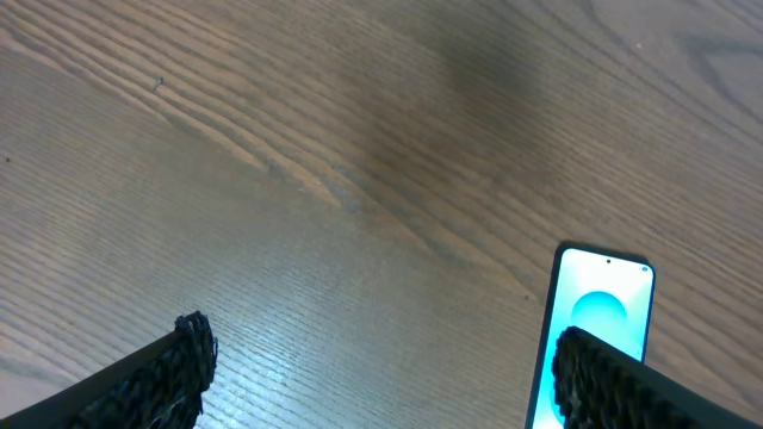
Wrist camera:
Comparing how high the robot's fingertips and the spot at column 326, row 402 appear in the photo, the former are higher.
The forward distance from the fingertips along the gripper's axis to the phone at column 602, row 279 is 6 inches.
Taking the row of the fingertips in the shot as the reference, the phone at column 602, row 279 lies above it.
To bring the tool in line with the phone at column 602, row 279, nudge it right.
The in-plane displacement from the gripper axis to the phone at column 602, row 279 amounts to 6 inches right and 4 inches down.
